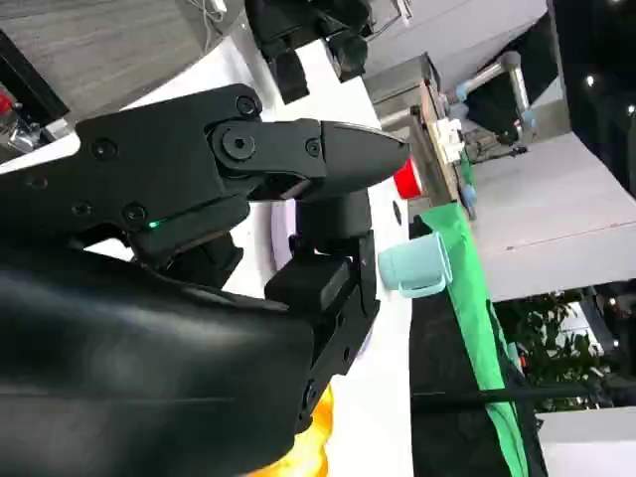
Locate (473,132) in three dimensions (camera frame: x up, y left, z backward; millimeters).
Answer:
(699, -990, -2469)

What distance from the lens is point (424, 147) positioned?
1881 millimetres

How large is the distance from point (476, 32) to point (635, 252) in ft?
5.960

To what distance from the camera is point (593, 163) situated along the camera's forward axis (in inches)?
98.83

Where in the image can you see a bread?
(310, 437)

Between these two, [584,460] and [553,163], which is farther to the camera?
[553,163]

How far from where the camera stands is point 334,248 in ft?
0.392

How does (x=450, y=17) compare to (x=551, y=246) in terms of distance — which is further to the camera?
(x=450, y=17)

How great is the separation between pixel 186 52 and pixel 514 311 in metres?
3.639

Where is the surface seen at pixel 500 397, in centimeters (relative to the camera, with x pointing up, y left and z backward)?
(-29.1, -34.2, -72.4)

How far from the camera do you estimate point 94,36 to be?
1.213 metres

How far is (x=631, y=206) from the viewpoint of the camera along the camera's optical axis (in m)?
2.183

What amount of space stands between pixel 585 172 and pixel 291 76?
2772 mm

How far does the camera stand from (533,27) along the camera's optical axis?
8.886 ft

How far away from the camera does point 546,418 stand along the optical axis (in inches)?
83.07

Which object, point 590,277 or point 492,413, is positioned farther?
point 590,277

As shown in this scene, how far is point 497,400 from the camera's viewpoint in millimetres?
727

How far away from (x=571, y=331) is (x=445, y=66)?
102.71 inches
